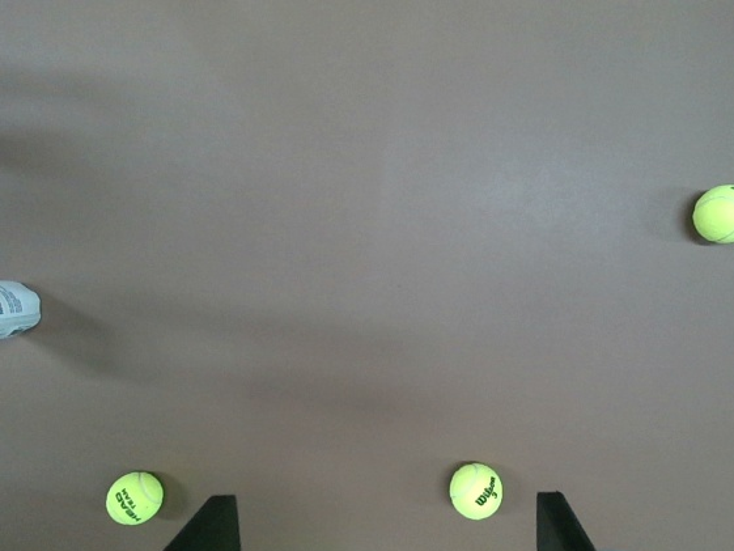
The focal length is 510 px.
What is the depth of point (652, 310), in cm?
64.6
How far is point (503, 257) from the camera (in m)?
0.647
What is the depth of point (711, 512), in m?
0.680
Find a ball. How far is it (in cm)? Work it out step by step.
Pixel: (725, 215)
Edges: (725, 185), (725, 242)
Size in the image = 242 - 185 = 57 px
Physical size ≈ 6.6 cm
Depth = focal length * physical size / size in the image = 510 * 6.6 / 57 = 59.1 cm
